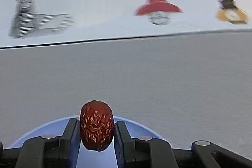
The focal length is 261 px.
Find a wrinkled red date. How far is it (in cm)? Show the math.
Location: (97, 124)
Endpoints: (97, 100), (97, 151)
Size in pixels = 151 - 100 = 51 px
True size ~ 2.7 cm
Distance from the camera = focal length * true size / size in pixels = 261 * 2.7 / 51 = 13.8 cm
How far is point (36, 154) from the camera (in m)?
0.083
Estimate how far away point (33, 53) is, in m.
0.423
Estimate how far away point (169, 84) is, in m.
0.329
